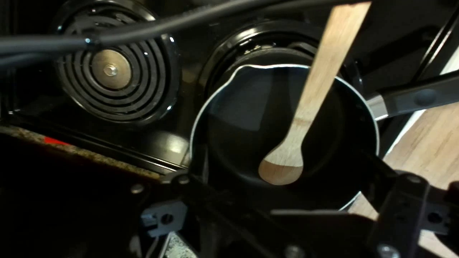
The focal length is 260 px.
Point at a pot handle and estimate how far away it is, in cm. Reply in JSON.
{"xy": [432, 92], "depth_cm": 26.3}
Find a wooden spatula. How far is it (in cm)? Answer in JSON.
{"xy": [281, 165], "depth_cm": 35.1}
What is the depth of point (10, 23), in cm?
35.4
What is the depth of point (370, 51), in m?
0.338
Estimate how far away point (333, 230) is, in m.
0.088
